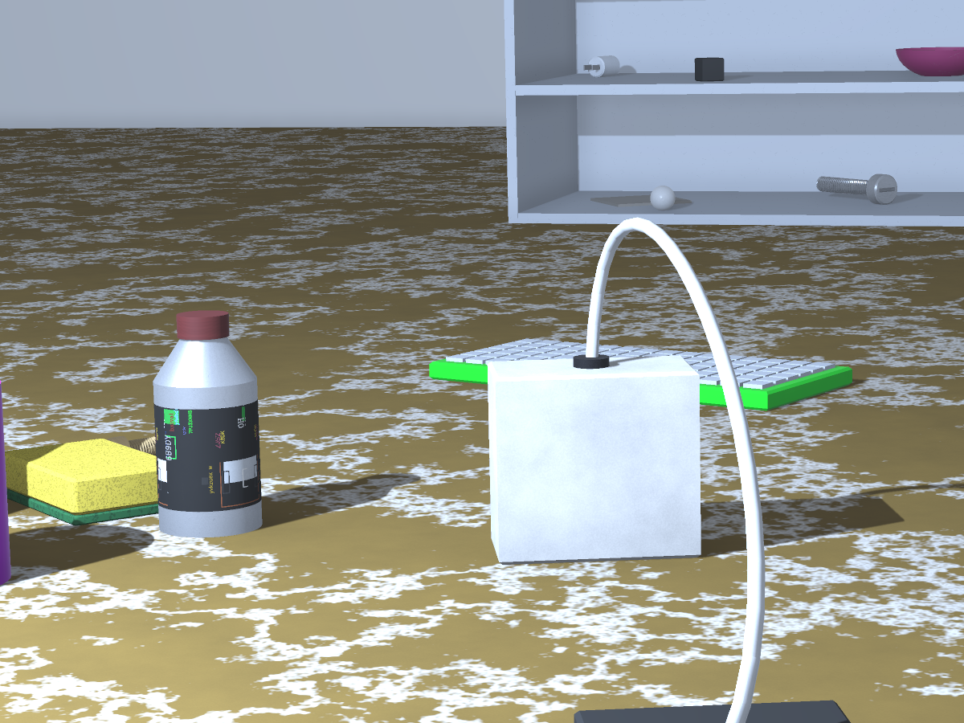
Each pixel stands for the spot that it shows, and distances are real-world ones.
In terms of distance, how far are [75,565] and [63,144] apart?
3546mm

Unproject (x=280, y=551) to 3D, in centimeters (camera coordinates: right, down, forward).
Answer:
(-11.2, 10.5, 140.2)

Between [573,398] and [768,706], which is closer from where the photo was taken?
[768,706]

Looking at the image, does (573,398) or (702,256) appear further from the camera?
(702,256)

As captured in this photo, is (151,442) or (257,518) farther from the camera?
(151,442)

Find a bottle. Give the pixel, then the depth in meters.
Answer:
(206, 433), 1.431 meters

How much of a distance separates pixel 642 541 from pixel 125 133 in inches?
152.73

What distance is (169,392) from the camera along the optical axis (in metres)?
1.434

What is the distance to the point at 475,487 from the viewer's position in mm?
1564

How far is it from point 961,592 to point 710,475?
323mm

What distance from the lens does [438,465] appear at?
64.35 inches

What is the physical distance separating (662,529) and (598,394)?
0.082 m

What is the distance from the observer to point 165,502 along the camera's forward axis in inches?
57.03

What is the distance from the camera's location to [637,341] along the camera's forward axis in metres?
2.154

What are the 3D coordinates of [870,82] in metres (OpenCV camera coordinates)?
(0.463, -0.333, 3.013)

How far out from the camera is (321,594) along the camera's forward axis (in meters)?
1.305

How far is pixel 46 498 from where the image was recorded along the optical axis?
1.506m

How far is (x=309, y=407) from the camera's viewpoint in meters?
1.862
